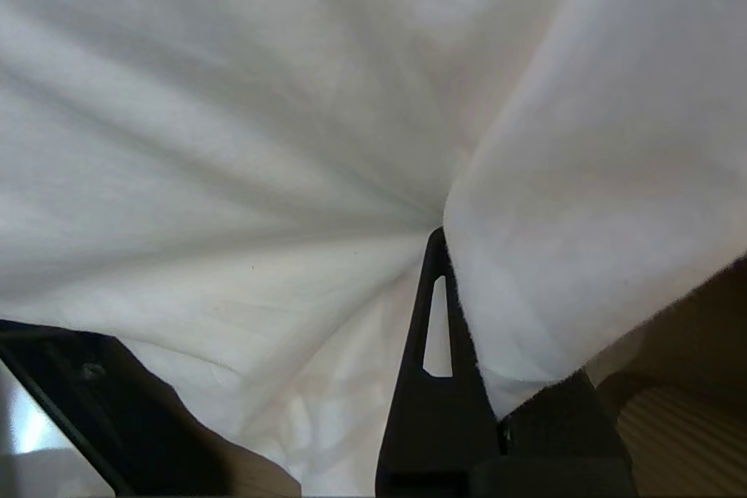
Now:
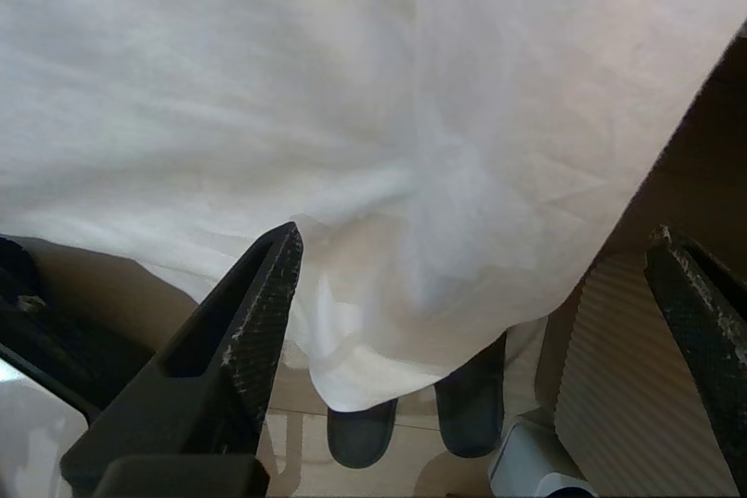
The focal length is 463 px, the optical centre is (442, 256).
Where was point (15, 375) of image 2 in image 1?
[64, 442]
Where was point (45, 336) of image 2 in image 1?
[96, 404]
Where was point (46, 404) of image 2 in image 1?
[83, 475]
